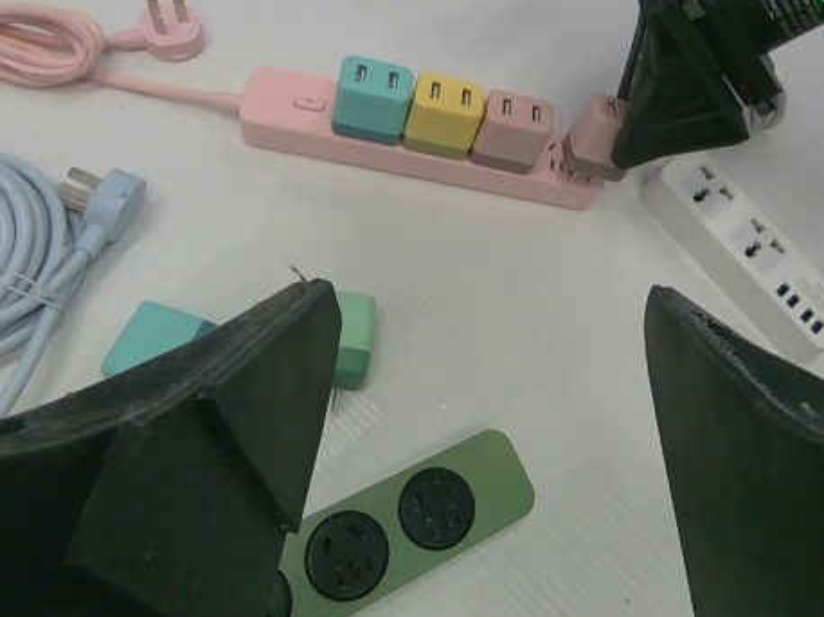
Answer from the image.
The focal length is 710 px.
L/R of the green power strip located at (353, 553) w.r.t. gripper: Left
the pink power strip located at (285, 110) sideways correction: Left 132 millimeters
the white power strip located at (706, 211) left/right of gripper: Right
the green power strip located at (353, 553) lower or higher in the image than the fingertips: Lower
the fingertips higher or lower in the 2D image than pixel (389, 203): Lower
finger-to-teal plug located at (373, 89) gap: 261 millimeters
